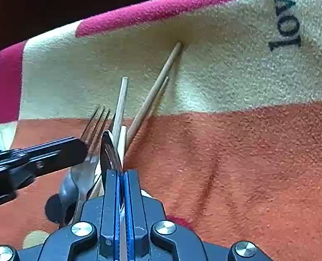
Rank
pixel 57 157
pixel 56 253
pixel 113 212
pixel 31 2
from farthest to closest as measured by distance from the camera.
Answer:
pixel 31 2 → pixel 57 157 → pixel 113 212 → pixel 56 253

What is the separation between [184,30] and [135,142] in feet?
0.319

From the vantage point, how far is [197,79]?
19.3 cm

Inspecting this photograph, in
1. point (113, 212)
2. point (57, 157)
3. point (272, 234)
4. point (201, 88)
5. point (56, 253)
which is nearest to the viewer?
point (56, 253)

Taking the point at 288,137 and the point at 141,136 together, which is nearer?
the point at 288,137

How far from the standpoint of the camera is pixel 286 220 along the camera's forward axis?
13.4 cm

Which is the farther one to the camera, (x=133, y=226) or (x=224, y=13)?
(x=224, y=13)

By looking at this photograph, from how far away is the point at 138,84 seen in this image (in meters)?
0.215

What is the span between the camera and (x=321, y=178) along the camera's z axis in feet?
0.444

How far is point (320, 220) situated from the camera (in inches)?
4.91

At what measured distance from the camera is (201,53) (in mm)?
190

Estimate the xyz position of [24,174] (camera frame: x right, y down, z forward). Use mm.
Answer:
(-77, 27, 131)

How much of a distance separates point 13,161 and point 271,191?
157 mm

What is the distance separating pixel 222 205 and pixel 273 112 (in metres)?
0.068

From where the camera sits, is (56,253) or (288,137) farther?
(288,137)

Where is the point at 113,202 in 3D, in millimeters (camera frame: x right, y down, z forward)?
(-18, 29, 97)

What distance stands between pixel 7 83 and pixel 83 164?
199mm

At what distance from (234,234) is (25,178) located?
0.420ft

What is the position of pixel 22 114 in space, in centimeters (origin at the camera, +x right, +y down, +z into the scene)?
(-16.6, -1.8, 27.8)

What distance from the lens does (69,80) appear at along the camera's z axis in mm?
246

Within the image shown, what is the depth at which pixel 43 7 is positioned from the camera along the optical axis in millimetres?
969

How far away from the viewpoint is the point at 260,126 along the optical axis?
163mm

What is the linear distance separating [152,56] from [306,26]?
127 mm
